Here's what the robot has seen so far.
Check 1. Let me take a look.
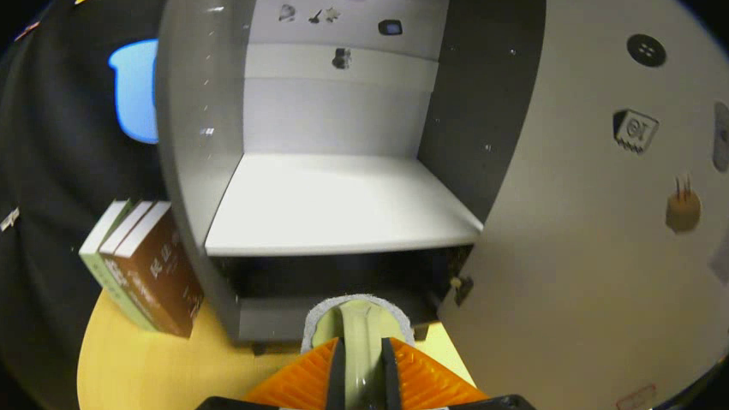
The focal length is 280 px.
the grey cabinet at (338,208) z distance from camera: 15 inches.
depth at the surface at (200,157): 10 inches.
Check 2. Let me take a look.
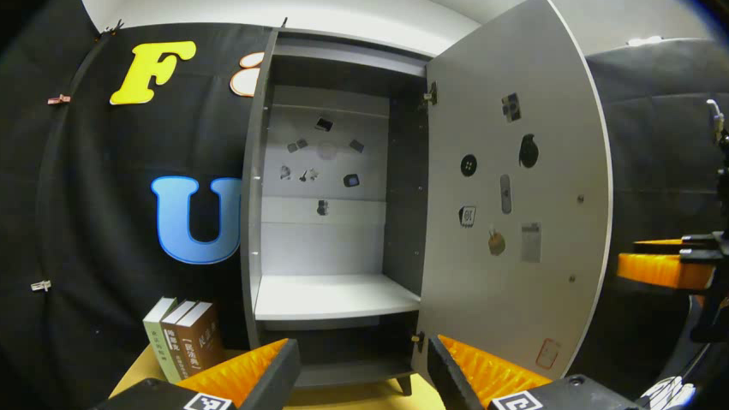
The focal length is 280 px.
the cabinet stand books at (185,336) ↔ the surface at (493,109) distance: 30 inches.
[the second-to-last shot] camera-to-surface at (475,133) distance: 15 inches.
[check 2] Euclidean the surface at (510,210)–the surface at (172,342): 28 inches.
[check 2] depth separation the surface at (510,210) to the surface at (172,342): 3 inches.
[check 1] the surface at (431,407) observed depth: 3 inches.
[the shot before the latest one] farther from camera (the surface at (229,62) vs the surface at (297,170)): The surface at (297,170).
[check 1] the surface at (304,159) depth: 20 inches.
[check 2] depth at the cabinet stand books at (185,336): 17 inches.
